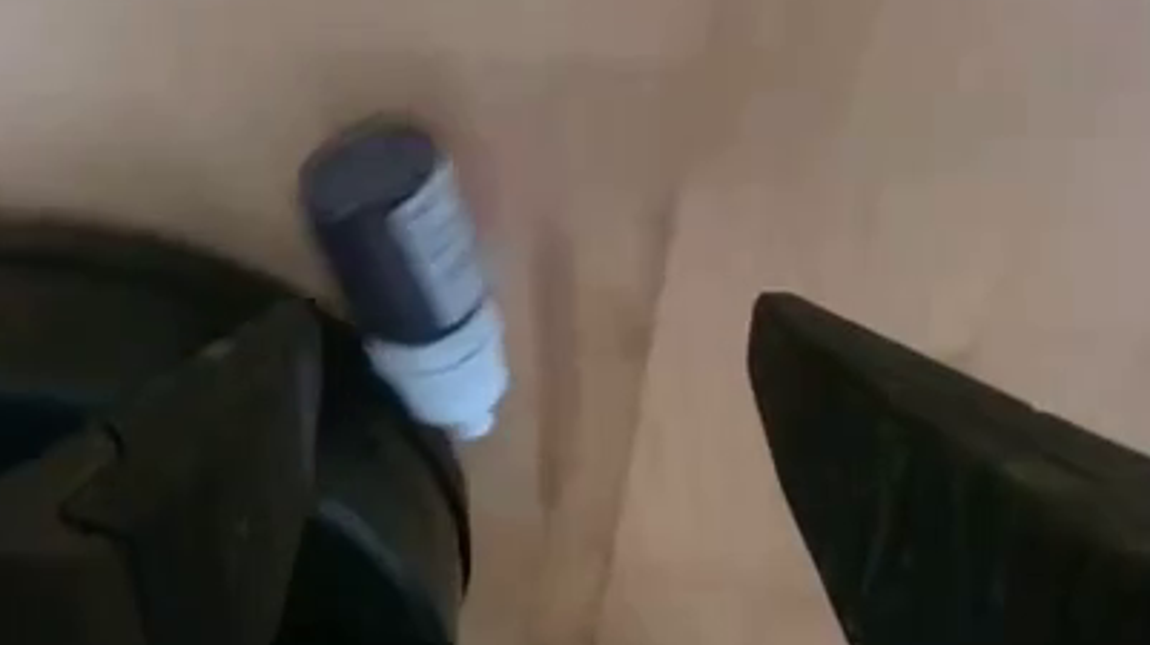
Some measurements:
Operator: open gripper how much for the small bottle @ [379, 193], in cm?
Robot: 1.8 centimeters
